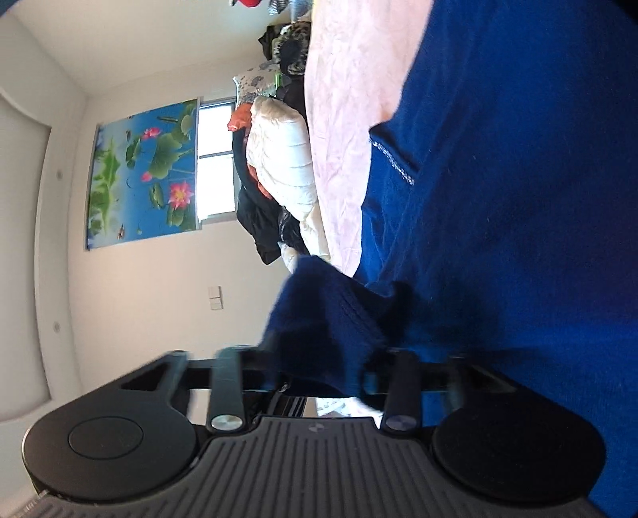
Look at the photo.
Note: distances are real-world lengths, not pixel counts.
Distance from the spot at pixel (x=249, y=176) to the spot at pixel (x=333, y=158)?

Around 0.62 m, point to point.

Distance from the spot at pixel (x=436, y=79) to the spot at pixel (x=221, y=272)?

Around 2.13 m, point to point.

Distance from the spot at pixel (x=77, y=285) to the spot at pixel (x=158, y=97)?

Around 1.84 m, point to point.

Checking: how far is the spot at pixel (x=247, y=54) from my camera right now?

Looks like 2.17 m.

